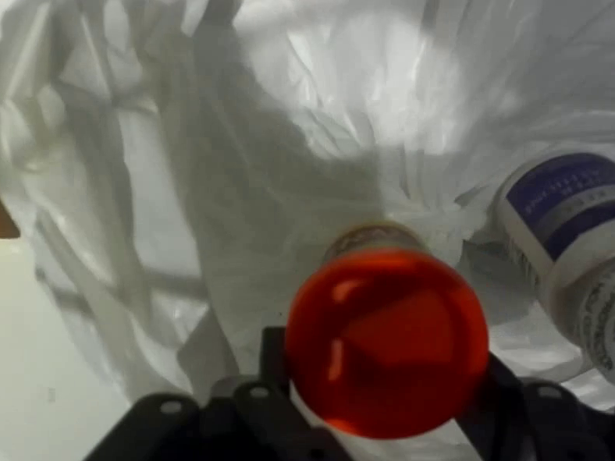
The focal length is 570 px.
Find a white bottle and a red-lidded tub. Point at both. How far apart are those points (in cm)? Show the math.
White bottle: pixel (613, 253), depth ≈ 15.2 cm
Red-lidded tub: pixel (386, 343), depth ≈ 14.3 cm
Difference in the image plane ≈ 6.6 cm
Depth difference = 15.2 - 14.3 = 0.9 cm
Straight-line distance = √(difference in the image plane² + depth difference²) = √(6.6² + 0.9²) = 6.7 cm
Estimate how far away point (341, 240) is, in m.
0.200
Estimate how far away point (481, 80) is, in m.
0.190
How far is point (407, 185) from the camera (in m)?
0.209
